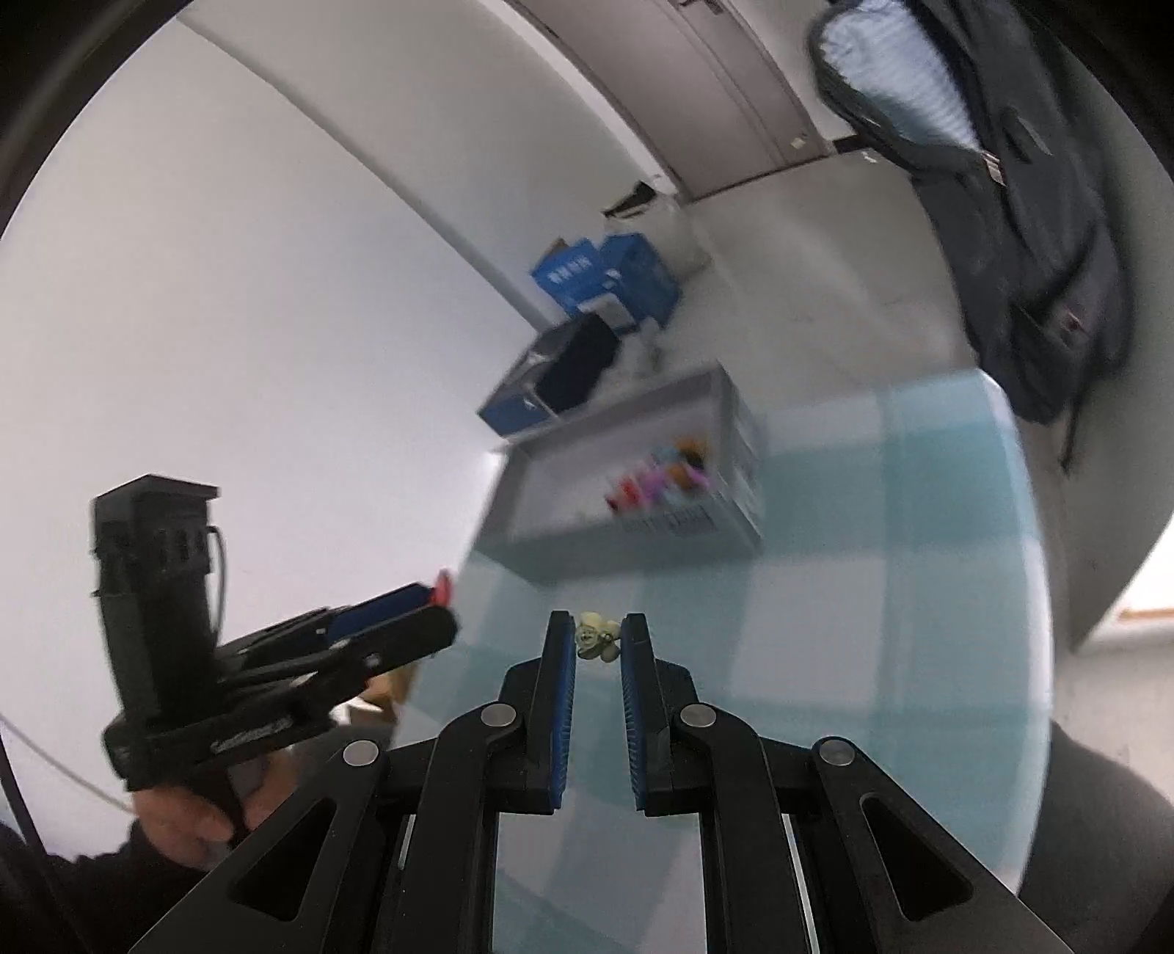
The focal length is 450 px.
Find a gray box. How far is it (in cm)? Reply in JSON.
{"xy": [552, 472], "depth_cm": 36.3}
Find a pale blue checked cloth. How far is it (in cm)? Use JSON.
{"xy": [890, 621], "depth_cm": 16.9}
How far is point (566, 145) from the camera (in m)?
1.45
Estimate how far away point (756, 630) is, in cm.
21.3
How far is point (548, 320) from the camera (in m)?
1.38
